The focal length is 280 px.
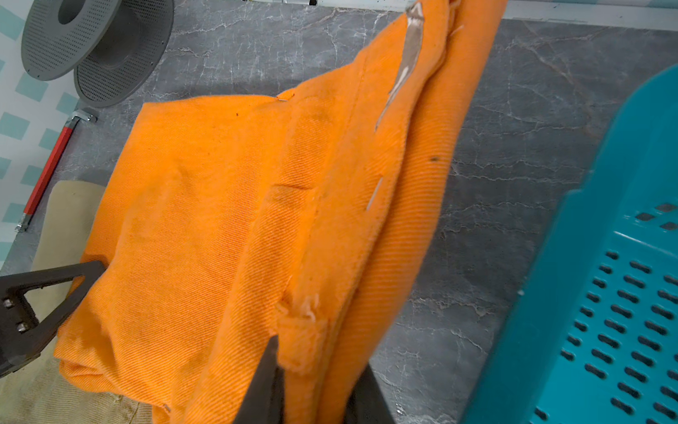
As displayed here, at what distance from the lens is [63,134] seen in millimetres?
372

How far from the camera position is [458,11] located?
0.322 feet

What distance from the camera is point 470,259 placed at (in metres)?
0.214

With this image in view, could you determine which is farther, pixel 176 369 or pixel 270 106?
pixel 270 106

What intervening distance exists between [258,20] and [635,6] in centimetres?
33.8

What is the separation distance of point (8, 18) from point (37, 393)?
0.450m

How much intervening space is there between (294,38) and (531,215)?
0.273m

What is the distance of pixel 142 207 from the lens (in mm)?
234

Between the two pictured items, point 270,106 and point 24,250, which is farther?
point 24,250

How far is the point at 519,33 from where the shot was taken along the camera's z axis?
23.9cm

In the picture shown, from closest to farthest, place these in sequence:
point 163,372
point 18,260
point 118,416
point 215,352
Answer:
point 215,352 → point 163,372 → point 118,416 → point 18,260

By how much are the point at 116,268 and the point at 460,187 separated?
0.286 m

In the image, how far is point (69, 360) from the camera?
0.676 ft

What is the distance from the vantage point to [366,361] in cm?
6.9

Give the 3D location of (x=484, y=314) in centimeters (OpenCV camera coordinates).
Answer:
(9.8, 6.6, 20.6)

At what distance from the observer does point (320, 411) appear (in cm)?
6.3

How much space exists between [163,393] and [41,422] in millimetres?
185

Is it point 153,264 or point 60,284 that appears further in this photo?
point 60,284

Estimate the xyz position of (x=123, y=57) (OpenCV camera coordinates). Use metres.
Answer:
(-0.311, -0.207, 0.363)

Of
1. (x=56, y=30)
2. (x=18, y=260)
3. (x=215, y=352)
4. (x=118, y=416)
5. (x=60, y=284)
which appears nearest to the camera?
(x=215, y=352)

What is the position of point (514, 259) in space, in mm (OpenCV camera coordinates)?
(120, 30, 208)

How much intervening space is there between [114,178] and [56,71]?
17.0cm

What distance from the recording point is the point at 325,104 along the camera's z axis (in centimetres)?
18.8
